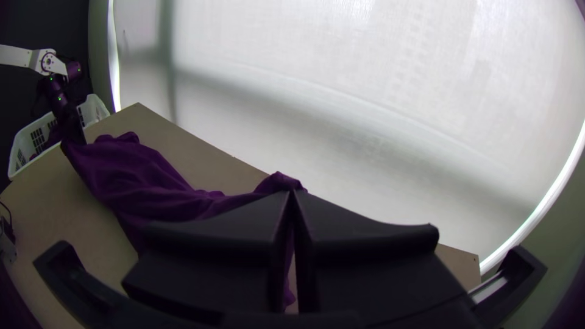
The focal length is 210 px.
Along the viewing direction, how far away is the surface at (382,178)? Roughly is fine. 46 centimeters
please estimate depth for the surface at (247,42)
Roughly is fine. 44 centimeters
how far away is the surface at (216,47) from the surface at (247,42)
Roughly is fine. 10 centimeters
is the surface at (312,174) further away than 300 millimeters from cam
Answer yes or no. yes
